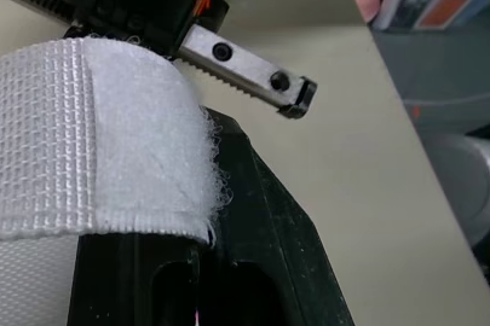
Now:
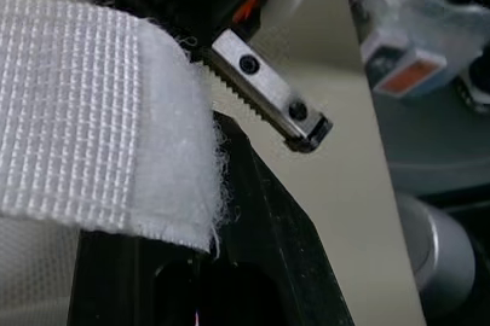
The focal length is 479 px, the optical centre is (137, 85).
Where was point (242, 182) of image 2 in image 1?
on the gripper
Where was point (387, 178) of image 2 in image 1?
[408, 127]
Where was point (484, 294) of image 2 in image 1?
out of view
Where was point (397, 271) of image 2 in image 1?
[434, 218]
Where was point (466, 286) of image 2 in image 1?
out of view
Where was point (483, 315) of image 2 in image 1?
out of view
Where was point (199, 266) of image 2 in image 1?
on the gripper
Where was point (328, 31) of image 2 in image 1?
out of view
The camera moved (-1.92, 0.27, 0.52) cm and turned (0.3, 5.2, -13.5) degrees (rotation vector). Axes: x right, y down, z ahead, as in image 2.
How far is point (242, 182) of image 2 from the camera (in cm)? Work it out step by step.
Match in image 1: it moves with the camera, so can't triangulate
Depth by eye: about 6.7 cm
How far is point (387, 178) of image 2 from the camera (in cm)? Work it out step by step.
Match in image 1: (408, 127)
Lens distortion: small
Corrected for the turn = (408, 127) rotated by (-0.3, -5.2, 13.5) degrees = (337, 182)
Disparity in x = 337 - 387 = -50 px
Pixels from centre = 337 - 137 = 200 px
Depth = (focal length * move right - pixels from centre * move ahead) / disparity = (479 * (-1.92) - 200 * 0.52) / (-50) = (-919.68 - 104) / (-50) = -1023.68 / (-50) = 20.5 cm
